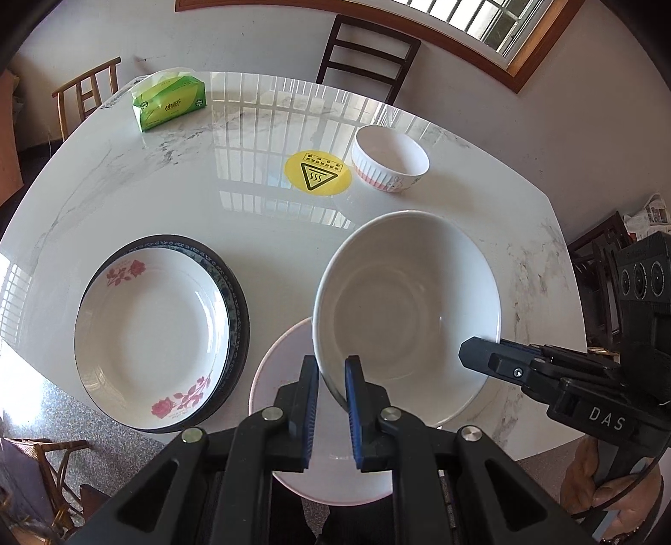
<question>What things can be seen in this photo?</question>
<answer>Bowls, plates, a green tissue pack, a yellow warning sticker, a marble-patterned table, chairs, a window, black grippers and a person's hand are in view.</answer>
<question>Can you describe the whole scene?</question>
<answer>A glossy white table with a marble pattern holds several dishes, a green tissue pack and a round yellow warning sticker. A black gripper reaches in from the bottom, and a second one marked DAS comes from the right and meets the rim of a large white bowl, with a person's hand below it. Wooden chairs stand around the table, and there is a wood-framed window at the top.</answer>
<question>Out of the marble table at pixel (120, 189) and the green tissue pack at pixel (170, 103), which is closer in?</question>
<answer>The marble table</answer>
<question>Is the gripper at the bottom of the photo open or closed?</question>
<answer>The gripper at the bottom is open, with a gap between its two fingers.</answer>
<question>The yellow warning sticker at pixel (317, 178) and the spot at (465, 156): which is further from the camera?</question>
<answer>The spot at (465, 156)</answer>
